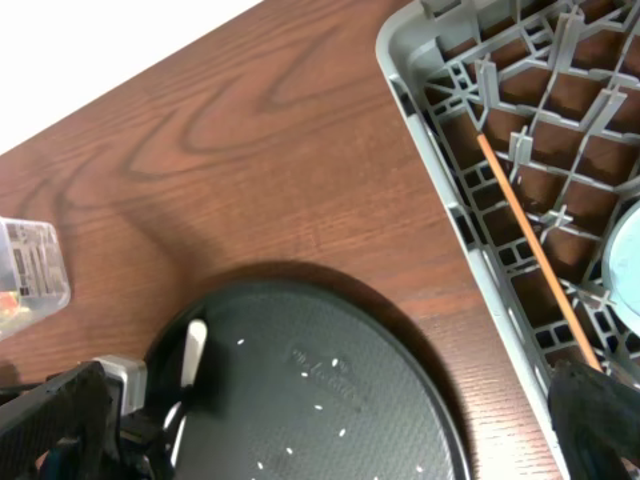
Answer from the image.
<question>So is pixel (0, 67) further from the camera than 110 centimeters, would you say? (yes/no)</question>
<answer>No</answer>
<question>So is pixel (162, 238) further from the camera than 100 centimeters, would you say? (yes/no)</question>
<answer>No</answer>
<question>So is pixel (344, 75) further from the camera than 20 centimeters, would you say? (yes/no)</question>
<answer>Yes</answer>
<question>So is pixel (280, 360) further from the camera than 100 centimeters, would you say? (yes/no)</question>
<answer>No</answer>
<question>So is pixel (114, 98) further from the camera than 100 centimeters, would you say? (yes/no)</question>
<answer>No</answer>
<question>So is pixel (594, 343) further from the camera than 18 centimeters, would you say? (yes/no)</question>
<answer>Yes</answer>
